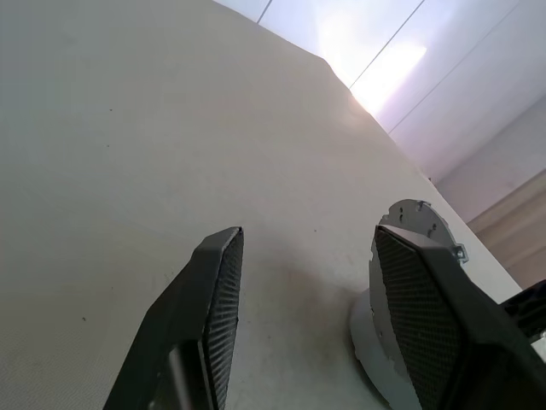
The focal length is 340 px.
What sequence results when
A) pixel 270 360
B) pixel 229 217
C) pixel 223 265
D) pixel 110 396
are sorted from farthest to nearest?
pixel 229 217 → pixel 270 360 → pixel 223 265 → pixel 110 396

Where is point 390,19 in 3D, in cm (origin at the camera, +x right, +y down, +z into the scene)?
(30.5, -50.4, 88.5)

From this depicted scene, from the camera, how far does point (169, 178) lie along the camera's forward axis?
23.0 centimetres

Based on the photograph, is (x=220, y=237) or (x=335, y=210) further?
(x=335, y=210)

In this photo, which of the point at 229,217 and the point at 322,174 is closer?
the point at 229,217

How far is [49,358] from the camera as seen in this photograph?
4.79 inches

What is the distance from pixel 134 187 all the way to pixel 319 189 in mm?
201

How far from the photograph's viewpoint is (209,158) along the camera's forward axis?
0.274 m

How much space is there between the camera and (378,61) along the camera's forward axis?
0.977 meters

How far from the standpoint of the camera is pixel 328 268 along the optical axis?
268mm

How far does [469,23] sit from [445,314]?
47.75 inches

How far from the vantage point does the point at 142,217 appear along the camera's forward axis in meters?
0.194

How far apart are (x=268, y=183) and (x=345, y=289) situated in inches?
4.45

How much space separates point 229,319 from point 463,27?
1.216 metres

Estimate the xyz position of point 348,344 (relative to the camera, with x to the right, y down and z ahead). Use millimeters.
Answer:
(49, 93, 224)

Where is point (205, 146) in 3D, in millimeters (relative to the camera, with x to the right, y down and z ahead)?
(-60, -51, 282)

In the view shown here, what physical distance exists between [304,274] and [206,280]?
182 mm

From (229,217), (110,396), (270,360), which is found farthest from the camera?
(229,217)

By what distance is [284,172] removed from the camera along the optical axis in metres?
0.334

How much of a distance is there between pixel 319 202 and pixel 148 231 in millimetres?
187

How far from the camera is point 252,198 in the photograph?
10.70 inches

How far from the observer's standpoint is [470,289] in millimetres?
66

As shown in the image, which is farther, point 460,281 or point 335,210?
point 335,210
